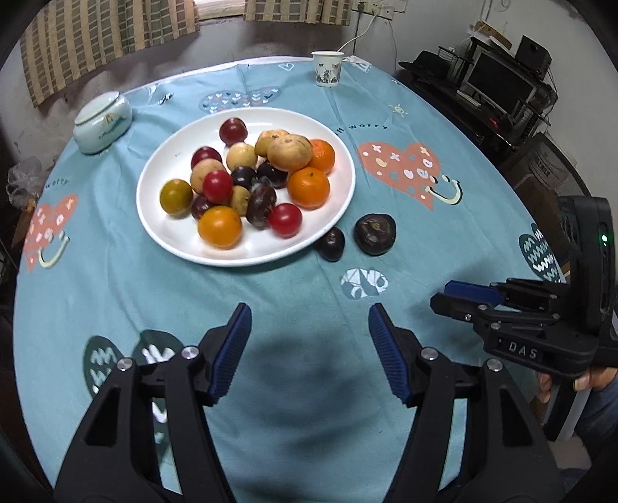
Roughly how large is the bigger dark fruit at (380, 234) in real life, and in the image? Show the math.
Actual span ≈ 4.4 cm
Endpoints: (353, 234), (396, 234)
Span in pixels = 396 − 353 = 43 px
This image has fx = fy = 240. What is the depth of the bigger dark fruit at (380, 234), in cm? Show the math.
Distance = focal length × actual span ÷ span in pixels = 240 × 4.4 ÷ 43 = 24.6 cm
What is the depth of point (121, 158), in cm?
27.3
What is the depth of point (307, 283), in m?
0.22
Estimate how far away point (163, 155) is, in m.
0.25
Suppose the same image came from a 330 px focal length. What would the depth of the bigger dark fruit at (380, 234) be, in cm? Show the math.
Distance = focal length × actual span ÷ span in pixels = 330 × 4.4 ÷ 43 = 33.8 cm
